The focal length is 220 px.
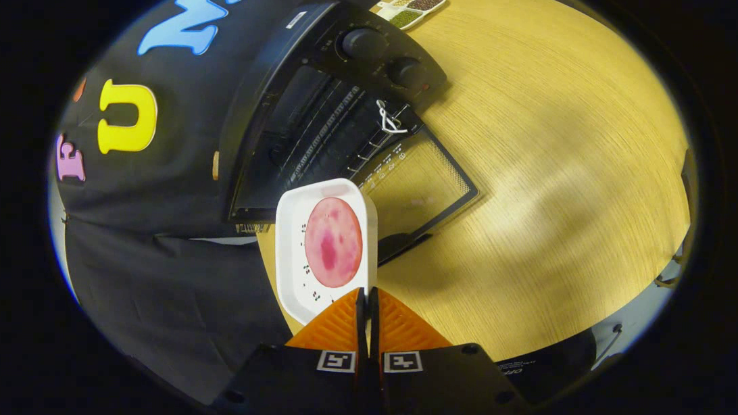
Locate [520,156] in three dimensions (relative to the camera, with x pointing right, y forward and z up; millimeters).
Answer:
(153, 175, 58)

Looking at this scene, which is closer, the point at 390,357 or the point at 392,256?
the point at 390,357

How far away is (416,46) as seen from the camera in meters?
0.150

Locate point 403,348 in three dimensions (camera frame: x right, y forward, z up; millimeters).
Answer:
(14, 75, -71)

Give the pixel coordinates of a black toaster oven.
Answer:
(314, 95)

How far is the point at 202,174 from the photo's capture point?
0.588 metres

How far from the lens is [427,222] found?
246 millimetres

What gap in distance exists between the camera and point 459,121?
22.3 centimetres

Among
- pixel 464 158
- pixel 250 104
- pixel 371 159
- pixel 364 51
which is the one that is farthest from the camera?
pixel 371 159

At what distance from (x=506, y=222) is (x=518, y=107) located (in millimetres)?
143

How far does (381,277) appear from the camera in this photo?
30.7 centimetres

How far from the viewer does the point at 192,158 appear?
20.55 inches

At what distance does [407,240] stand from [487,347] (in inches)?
7.63

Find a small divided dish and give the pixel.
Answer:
(413, 7)

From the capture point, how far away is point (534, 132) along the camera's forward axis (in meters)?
0.159

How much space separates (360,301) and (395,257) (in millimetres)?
169

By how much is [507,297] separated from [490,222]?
9.6 cm

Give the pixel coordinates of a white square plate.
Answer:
(324, 251)

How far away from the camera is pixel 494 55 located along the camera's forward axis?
173 millimetres

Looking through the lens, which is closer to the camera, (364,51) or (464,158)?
(364,51)

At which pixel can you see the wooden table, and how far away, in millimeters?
[543,143], 154 millimeters

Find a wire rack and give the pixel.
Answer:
(327, 129)
